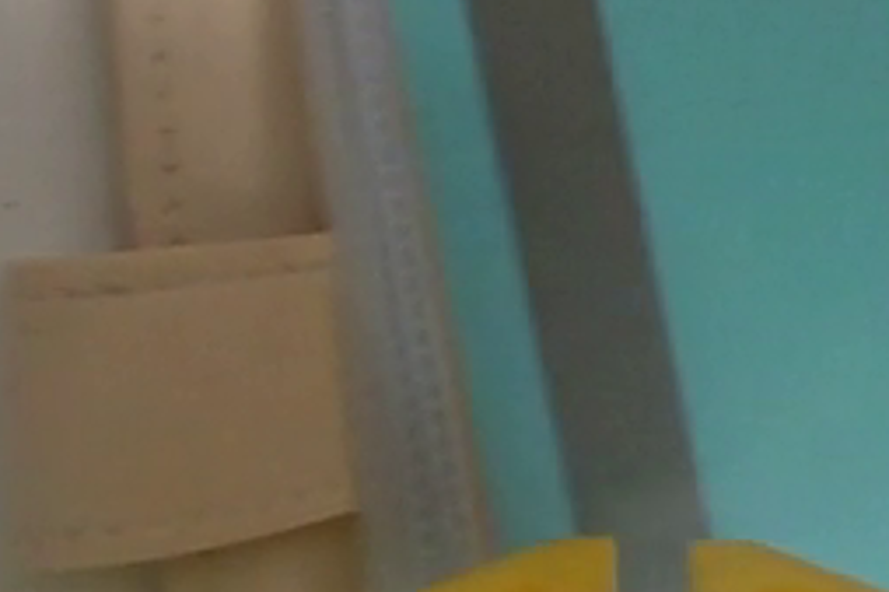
Teleop here, how wide is the tan strap at (176, 408) so I can set the jaws?
2.4cm
Along the viewing direction, how far away is the tan strap at (176, 408)?
10.4cm
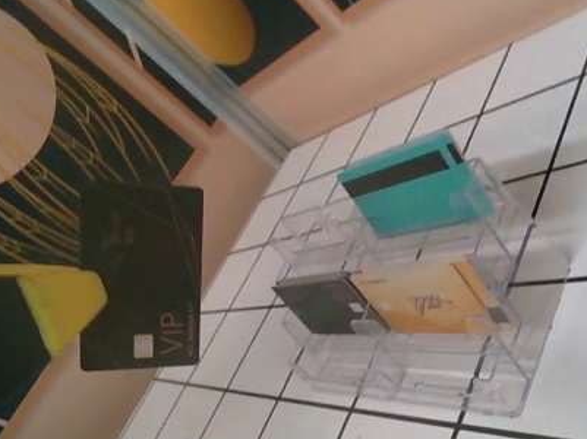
Teleop here, how wide is the black card at (139, 231) so I can set the jaws?
4.3cm
Along the viewing direction, how far away is the black card at (139, 231)?
25.6cm
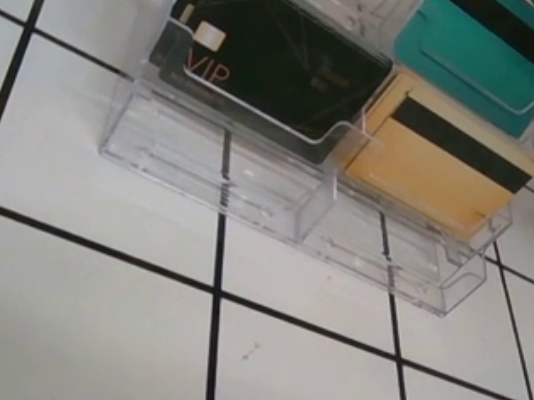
Along the viewing direction, how far away is the black card at (284, 65)?
28.0cm
